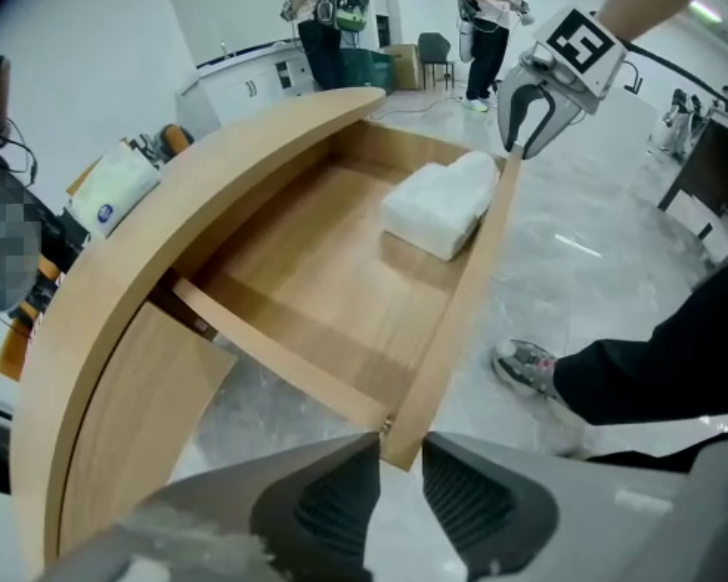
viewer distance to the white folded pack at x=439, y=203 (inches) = 8.5
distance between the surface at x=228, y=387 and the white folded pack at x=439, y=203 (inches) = 25.6
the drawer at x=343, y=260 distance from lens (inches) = 9.3
